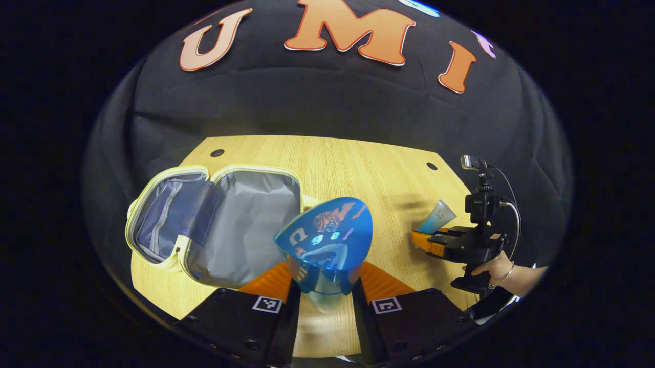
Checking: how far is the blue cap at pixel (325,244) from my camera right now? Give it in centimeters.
The camera sees the blue cap at pixel (325,244) at a depth of 7.3 cm.
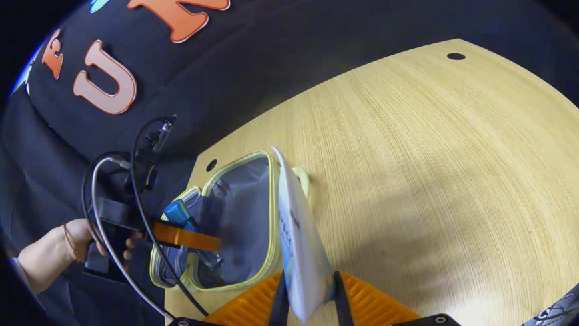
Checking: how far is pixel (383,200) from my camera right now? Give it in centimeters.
The camera sees pixel (383,200) at a depth of 30.5 cm.
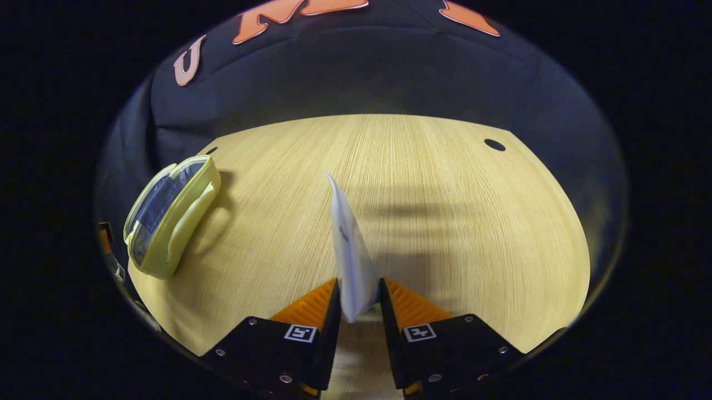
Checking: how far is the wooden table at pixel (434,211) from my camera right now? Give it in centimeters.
The camera sees the wooden table at pixel (434,211) at a depth of 19.8 cm.
